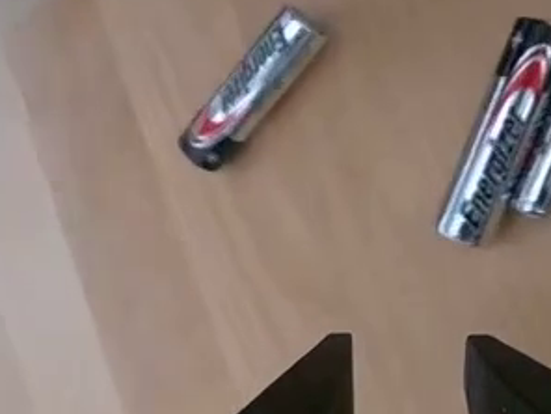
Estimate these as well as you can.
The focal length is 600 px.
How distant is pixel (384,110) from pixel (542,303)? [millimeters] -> about 61 mm
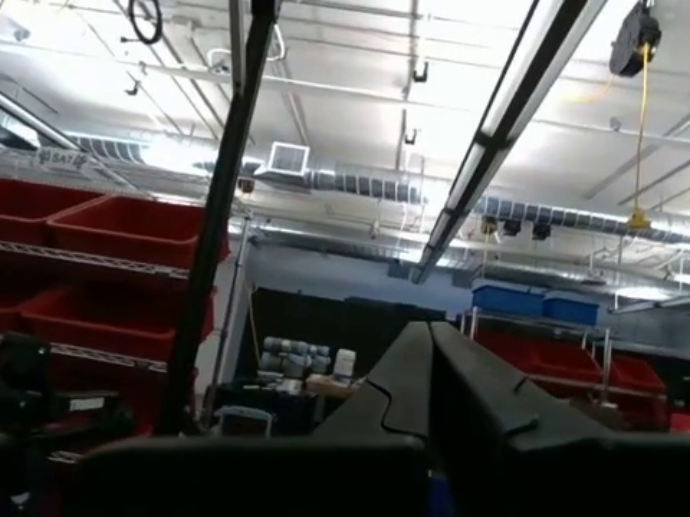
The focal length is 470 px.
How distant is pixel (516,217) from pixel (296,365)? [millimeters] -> about 2273 mm
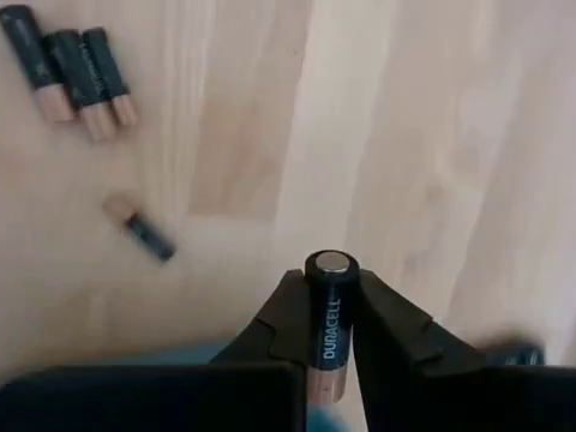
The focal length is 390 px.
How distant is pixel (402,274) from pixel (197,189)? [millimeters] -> about 146 mm
